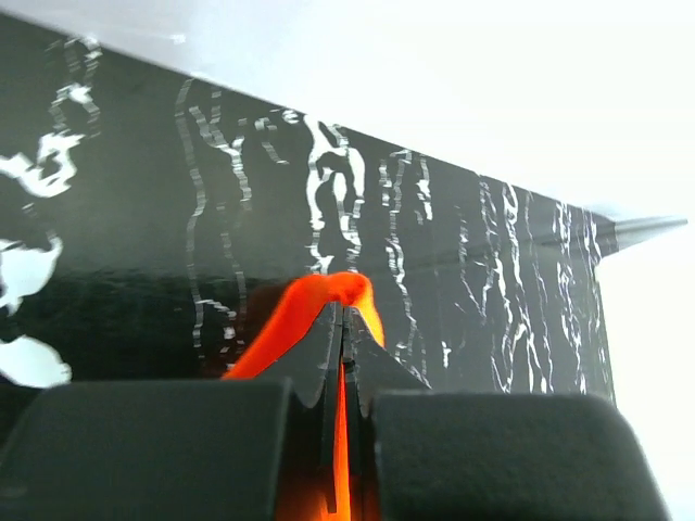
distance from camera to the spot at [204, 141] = 16.8 cm
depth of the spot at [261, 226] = 18.2 cm
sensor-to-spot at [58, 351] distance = 12.4 cm
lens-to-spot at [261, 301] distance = 17.7 cm
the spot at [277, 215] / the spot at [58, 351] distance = 9.7 cm
